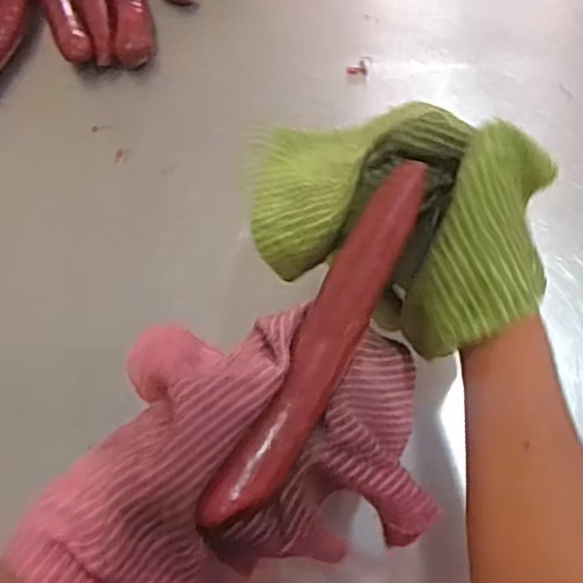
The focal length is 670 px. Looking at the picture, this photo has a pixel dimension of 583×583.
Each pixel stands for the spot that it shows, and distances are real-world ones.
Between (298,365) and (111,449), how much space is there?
12.8 cm

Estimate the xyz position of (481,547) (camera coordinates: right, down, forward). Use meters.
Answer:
(0.128, 0.169, 0.443)

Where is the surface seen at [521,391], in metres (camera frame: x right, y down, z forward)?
(0.157, 0.067, 0.442)

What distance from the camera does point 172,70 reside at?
3.024ft

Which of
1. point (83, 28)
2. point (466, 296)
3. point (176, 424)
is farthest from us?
point (83, 28)

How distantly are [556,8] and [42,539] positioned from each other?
0.873 meters

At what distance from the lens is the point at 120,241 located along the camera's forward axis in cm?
125.3

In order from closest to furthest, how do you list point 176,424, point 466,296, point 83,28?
point 176,424, point 466,296, point 83,28

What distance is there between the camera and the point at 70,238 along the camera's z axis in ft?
3.937

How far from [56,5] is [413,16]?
0.472 metres

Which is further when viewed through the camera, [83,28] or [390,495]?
[83,28]

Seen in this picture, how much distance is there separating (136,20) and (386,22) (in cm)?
32.8

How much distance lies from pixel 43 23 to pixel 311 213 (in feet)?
2.051

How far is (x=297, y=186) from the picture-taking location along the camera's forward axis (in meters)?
0.538

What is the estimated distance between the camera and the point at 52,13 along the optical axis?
90.4 cm

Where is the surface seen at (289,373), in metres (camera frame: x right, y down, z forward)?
(0.001, 0.052, 0.439)

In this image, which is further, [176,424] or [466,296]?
[466,296]

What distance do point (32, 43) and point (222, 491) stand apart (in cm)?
75.0

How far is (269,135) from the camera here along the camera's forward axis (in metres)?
0.597

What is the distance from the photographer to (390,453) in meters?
0.536

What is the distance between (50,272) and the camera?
1.209 metres

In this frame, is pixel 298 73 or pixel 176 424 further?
pixel 298 73

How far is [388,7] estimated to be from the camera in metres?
0.905
